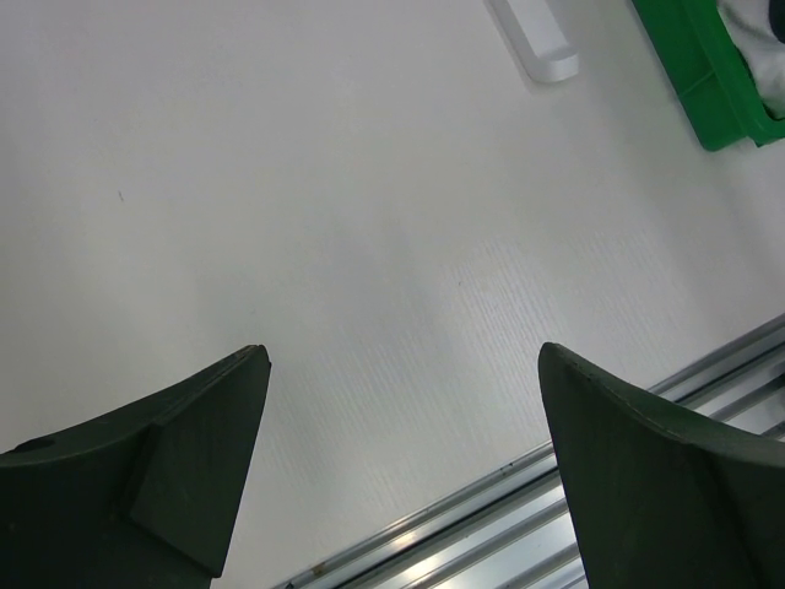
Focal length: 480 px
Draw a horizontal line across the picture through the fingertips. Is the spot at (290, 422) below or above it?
Below
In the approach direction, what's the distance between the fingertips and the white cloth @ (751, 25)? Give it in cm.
29.3 cm
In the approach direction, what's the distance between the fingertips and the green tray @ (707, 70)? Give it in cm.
26.4 cm
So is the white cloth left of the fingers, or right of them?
Right
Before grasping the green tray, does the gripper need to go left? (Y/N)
N
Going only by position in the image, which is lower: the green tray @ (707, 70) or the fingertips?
The fingertips
